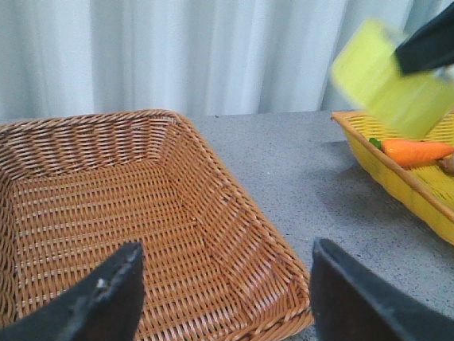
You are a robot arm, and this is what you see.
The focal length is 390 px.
**Suppose the yellow basket at (433,199) gets bumped leftward in the photo. Does that move it toward the centre? Format: JSON**
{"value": "yes"}

**Would turning the camera right swing it away from or toward the yellow basket at (433,199)? Format: JSON**
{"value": "toward"}

